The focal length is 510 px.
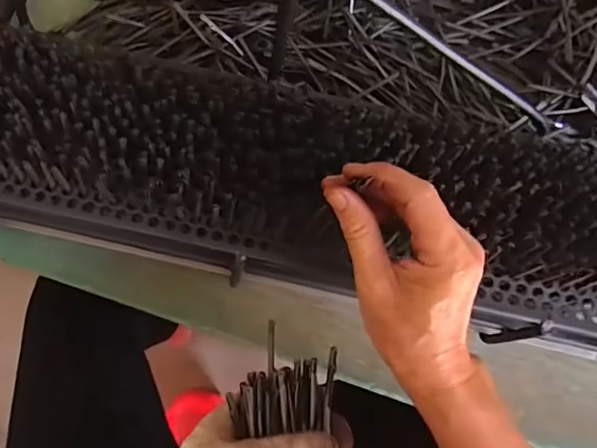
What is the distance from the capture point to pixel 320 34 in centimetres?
48.9

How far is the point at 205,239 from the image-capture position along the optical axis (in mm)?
356

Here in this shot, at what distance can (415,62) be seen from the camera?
19.90 inches

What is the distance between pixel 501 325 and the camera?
42.0 centimetres

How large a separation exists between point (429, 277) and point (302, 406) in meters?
0.13

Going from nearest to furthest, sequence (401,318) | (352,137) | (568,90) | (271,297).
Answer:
(401,318) → (352,137) → (271,297) → (568,90)

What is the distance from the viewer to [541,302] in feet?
1.27

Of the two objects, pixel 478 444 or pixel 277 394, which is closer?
pixel 478 444

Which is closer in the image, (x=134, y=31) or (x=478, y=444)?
(x=478, y=444)

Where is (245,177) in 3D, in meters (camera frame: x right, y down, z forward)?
(-0.037, -0.032, 0.341)

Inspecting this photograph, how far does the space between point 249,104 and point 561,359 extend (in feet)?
1.12

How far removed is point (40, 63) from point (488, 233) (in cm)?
33.4

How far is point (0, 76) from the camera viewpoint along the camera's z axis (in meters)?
0.34

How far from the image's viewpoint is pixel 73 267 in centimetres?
40.9

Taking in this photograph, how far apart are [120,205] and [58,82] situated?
9.8cm

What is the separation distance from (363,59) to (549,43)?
18.6cm

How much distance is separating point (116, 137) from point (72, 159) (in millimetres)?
33

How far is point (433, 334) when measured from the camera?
281 mm

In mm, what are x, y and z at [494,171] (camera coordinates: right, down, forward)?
(134, -38, 375)

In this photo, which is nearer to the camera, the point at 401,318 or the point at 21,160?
the point at 401,318

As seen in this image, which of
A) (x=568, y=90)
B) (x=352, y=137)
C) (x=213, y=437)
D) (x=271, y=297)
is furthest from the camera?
(x=568, y=90)

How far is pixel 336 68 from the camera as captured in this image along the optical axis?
0.48 metres

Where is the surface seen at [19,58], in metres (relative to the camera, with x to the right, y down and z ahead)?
(-0.203, -0.120, 0.341)
